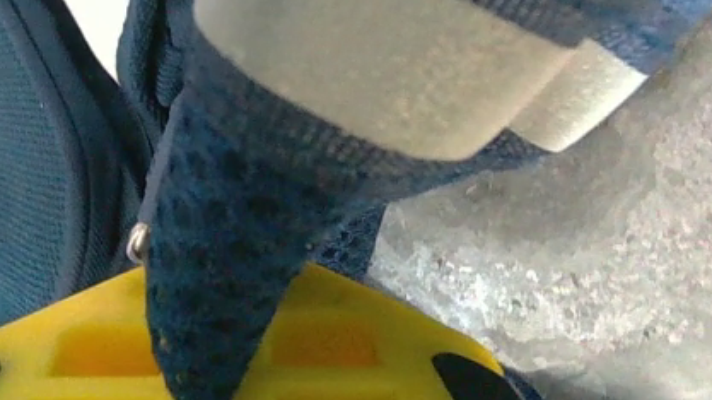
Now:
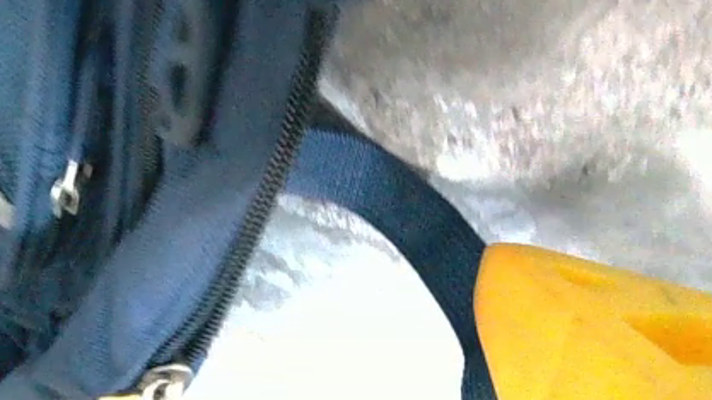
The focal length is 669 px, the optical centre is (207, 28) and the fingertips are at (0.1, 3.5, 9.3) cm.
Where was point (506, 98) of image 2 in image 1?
[564, 265]
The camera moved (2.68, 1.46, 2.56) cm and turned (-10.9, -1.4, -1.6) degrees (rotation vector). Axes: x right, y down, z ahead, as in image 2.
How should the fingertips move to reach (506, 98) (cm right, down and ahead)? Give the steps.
Same point in image 1: (564, 265)
Lens distortion: small
With the camera's turn undone = (564, 265) rotated by (10.9, 1.4, 1.6) degrees = (563, 141)
Disparity in x = 563 - 506 = 57 px
Pixels from centre = 563 - 207 = 356 px
Depth = (focal length * move right - pixels from centre * move ahead) / disparity = (669 * 2.68 - 356 * 2.56) / 57 = (1792.92 - 911.36) / 57 = 881.56 / 57 = 15.5 cm
Right of the camera = (x - centre x) * depth / focal length = (506 - 207) * 15.5 / 669 = 6.9 cm
Down from the camera = (y - centre y) * depth / focal length = (98 - 28) * 15.5 / 669 = 1.6 cm
Offset = (right, down, depth) - fingertips = (6.9, 1.6, 15.5) - (0.1, 3.5, 9.3) = (6.8, -1.9, 6.2) cm
Between the fingers? no
